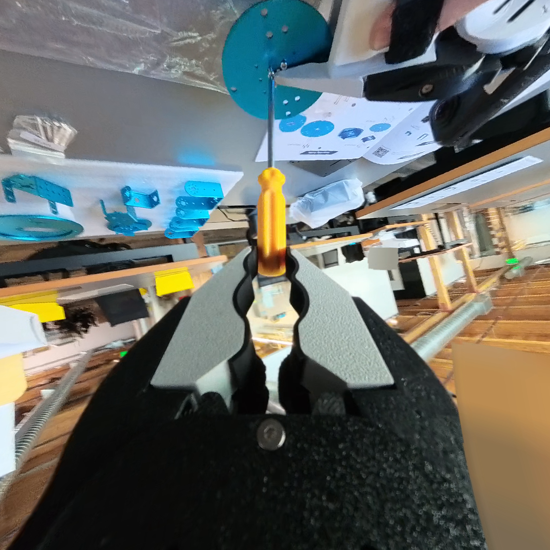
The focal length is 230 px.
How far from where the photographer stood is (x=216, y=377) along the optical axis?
66mm

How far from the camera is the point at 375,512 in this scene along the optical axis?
0.130 ft

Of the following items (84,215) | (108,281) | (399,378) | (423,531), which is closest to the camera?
(423,531)

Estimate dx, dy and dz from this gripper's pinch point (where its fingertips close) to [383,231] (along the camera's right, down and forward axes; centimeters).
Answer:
(123.3, -47.9, 245.7)

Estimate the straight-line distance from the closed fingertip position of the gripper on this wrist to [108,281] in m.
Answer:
1.200

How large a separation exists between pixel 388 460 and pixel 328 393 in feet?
0.071

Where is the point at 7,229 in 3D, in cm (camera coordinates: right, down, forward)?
(-39.8, -6.7, 34.3)

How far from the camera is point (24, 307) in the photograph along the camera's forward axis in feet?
3.573

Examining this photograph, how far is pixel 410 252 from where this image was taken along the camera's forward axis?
4074mm

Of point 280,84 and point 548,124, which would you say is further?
point 548,124

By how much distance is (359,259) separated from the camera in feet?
13.582

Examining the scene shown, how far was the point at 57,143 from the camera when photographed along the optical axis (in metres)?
0.228

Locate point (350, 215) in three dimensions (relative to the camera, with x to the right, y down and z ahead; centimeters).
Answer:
(127.4, -99.9, 387.9)

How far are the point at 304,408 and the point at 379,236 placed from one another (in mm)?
2986

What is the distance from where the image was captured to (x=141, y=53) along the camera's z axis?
17.2 centimetres

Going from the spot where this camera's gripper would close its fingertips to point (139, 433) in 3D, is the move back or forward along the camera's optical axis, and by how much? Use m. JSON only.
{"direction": "back", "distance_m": 0.099}

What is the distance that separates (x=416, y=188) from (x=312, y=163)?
664mm

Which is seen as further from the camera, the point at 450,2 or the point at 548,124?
the point at 548,124

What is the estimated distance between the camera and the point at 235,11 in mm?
161

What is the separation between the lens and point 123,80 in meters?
0.188

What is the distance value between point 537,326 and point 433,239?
281.5 cm

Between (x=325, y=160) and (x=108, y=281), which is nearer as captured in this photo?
(x=325, y=160)

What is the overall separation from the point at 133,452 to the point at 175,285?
4.834 feet

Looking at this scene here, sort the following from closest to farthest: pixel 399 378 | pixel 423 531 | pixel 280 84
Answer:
pixel 423 531, pixel 399 378, pixel 280 84

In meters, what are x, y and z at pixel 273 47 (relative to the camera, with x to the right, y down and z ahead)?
(-0.001, -0.149, 0.151)

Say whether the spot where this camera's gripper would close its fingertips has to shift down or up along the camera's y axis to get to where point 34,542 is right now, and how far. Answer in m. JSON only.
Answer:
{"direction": "down", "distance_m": 0.061}

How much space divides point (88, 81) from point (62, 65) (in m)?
0.017
